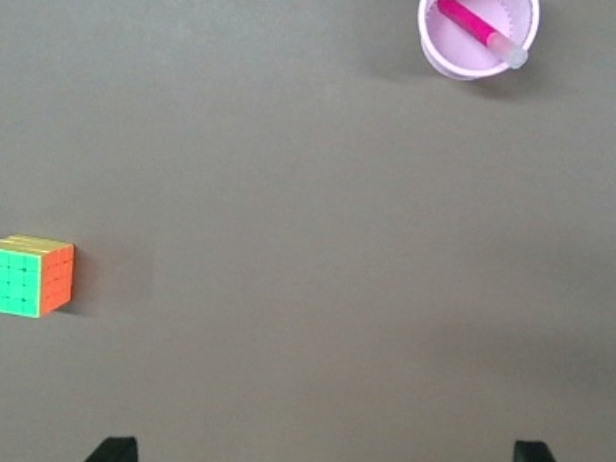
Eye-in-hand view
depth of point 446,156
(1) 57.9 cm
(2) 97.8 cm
1
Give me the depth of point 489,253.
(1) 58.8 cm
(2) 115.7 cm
1
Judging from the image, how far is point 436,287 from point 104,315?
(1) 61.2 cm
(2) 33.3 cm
2
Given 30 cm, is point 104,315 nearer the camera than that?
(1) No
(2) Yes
1
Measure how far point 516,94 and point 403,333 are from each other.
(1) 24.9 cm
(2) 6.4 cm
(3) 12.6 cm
1
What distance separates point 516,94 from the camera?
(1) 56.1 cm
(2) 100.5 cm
1
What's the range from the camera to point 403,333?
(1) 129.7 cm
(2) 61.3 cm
2
